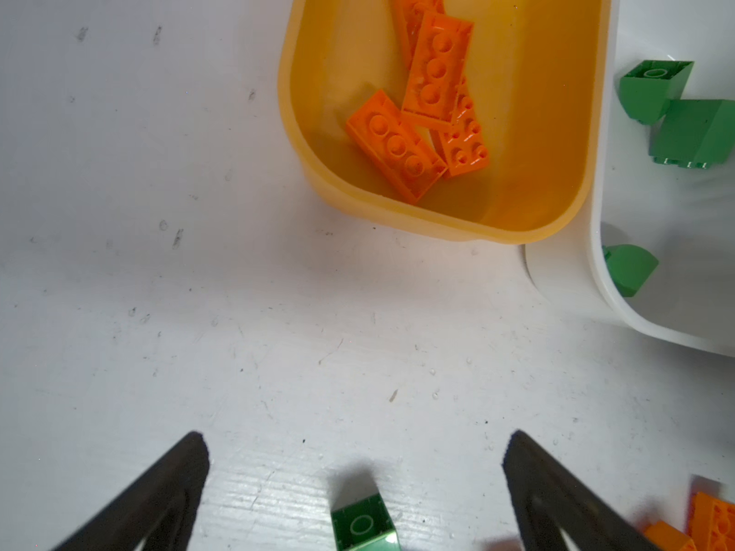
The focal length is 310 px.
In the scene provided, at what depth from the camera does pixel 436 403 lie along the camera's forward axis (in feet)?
0.678

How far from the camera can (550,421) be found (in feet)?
0.741

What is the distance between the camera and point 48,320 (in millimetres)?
158

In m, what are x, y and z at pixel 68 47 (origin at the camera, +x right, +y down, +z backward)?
(-0.173, -0.123, -0.168)

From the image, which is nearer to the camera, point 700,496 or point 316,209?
point 316,209

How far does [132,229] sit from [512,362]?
254 mm

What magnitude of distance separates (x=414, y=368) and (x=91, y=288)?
0.193 metres

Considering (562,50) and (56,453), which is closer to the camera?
(56,453)

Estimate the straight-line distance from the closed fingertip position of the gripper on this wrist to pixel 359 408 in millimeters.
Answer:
103

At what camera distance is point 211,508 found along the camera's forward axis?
17.1 cm

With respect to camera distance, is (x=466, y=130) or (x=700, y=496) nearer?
(x=466, y=130)

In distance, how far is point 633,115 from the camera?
25.3 cm

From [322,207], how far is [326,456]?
143mm

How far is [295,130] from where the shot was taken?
0.424 feet

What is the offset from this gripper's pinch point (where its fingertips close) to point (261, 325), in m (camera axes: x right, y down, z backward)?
(-0.059, -0.021, -0.089)

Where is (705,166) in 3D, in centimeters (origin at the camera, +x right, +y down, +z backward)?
(25.2, -7.6, -24.1)

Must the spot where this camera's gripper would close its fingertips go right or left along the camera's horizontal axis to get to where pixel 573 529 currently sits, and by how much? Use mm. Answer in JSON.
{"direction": "right", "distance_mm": 49}

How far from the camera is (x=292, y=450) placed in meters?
0.183

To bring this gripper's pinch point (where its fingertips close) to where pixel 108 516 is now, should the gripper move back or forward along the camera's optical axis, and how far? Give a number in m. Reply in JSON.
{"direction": "back", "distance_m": 0.033}

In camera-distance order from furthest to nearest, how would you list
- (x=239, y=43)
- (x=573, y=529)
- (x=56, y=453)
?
(x=239, y=43) > (x=56, y=453) > (x=573, y=529)

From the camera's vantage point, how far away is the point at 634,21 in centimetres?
24.7

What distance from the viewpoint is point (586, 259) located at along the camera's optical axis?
0.166 m

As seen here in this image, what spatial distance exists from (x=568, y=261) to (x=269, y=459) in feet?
0.662

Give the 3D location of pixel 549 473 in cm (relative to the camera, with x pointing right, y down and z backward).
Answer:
(4.4, 4.5, -7.8)

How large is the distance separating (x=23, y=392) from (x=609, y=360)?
0.369 metres

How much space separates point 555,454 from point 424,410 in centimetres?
10.2

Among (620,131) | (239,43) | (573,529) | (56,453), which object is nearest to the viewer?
(573,529)
